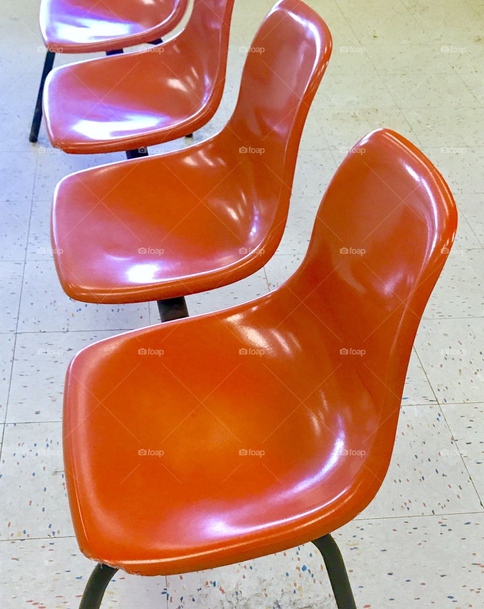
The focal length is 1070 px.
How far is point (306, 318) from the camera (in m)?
1.582
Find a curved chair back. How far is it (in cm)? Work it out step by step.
Location: (378, 256)
Edges: (356, 407), (390, 131)
Apparent size = √((390 − 356)² + (407 − 131)²) = 278 px
Physical size ≈ 36.8 cm
Distance = focal length × physical size / apparent size = 1070 × 36.8 / 278 = 141.6 cm
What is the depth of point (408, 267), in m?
1.356
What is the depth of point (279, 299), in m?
1.614
